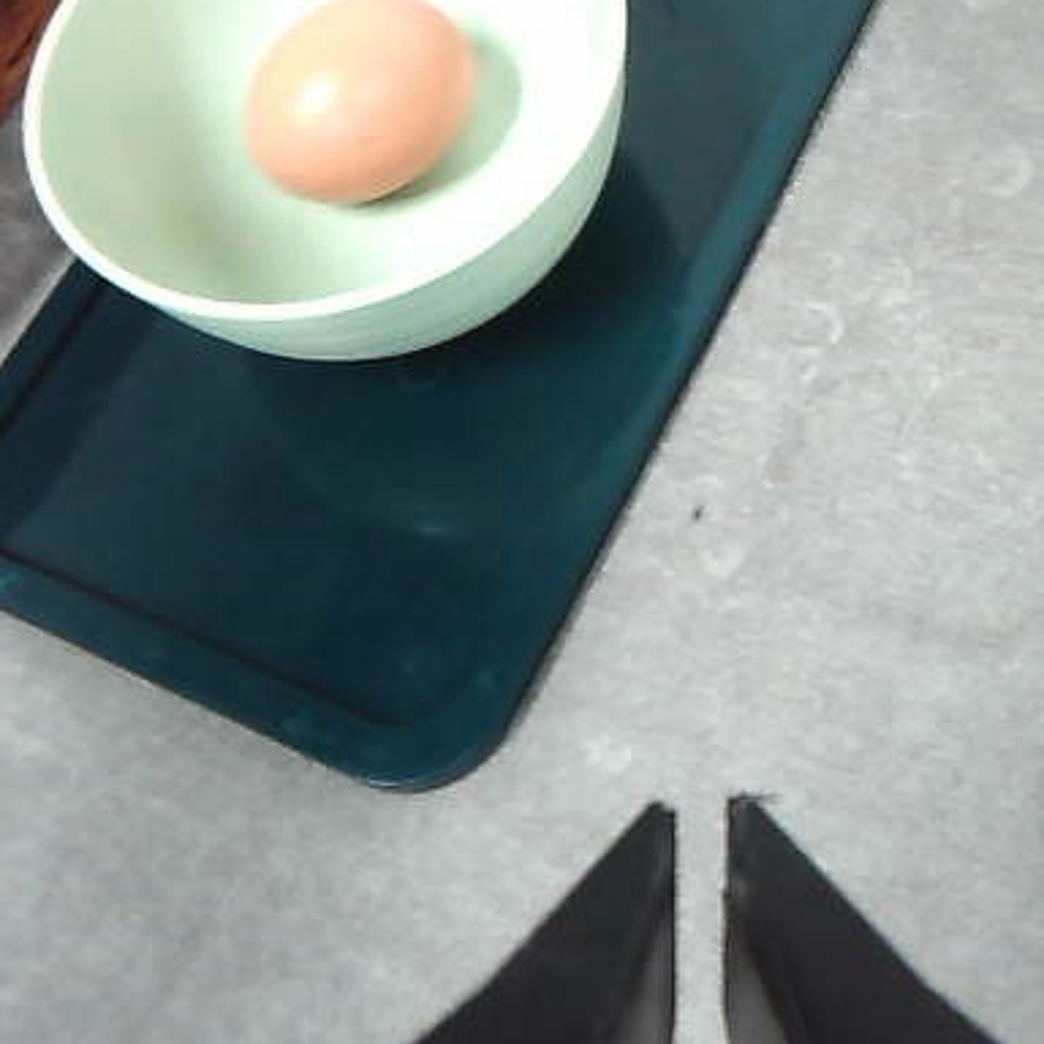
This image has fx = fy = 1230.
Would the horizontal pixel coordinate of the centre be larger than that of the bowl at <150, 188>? yes
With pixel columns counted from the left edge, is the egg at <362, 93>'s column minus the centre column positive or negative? negative
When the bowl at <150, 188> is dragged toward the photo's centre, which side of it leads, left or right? right
